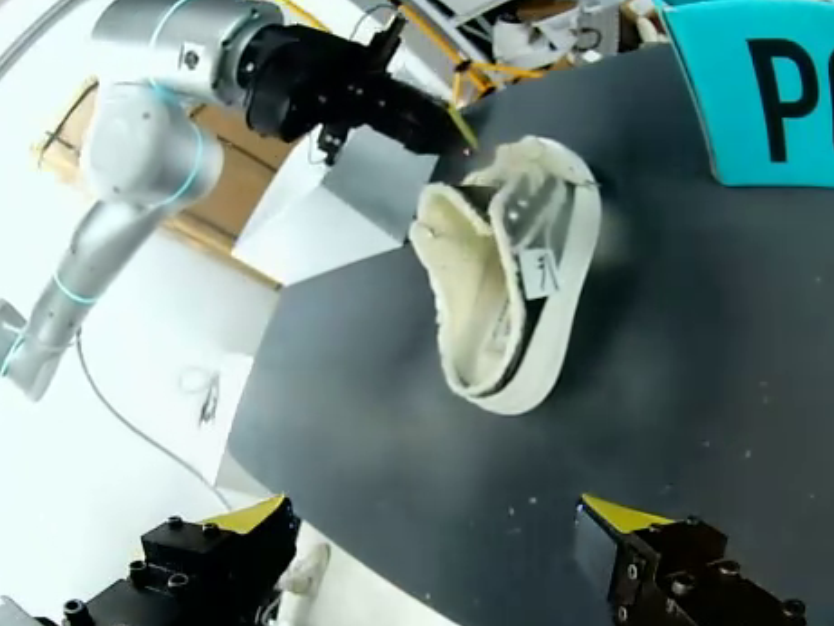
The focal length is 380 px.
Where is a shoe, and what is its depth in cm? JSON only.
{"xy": [503, 239], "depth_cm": 22.9}
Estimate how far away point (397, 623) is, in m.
1.118
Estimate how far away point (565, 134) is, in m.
0.361
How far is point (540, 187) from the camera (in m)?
0.248
